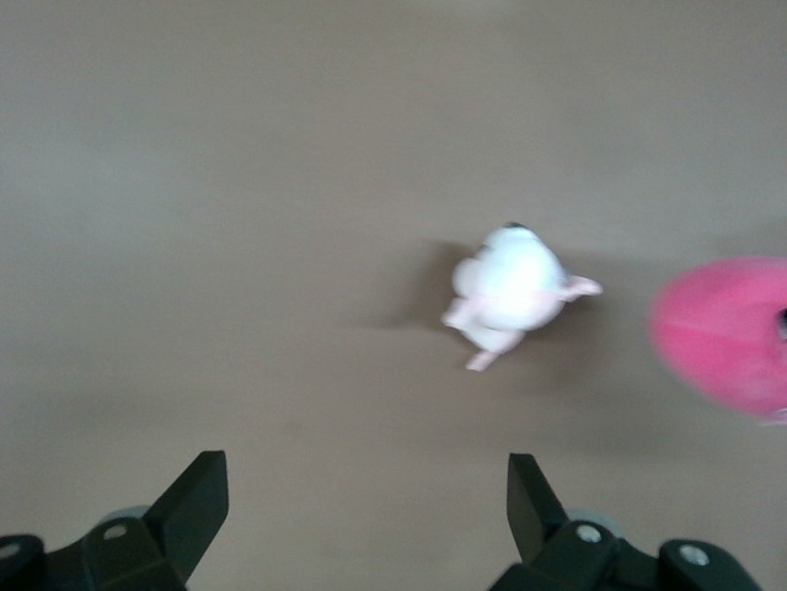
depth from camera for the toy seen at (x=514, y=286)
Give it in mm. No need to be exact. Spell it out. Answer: Four hundred seventy-five millimetres.
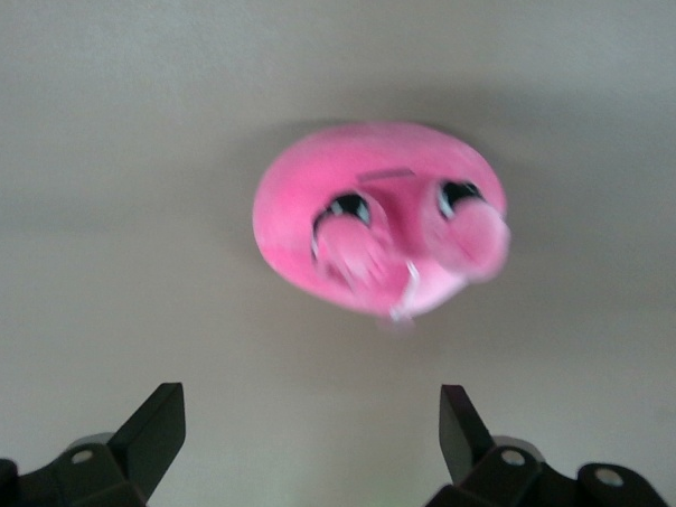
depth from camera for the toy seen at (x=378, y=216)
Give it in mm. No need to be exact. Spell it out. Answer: Two hundred thirty-nine millimetres.
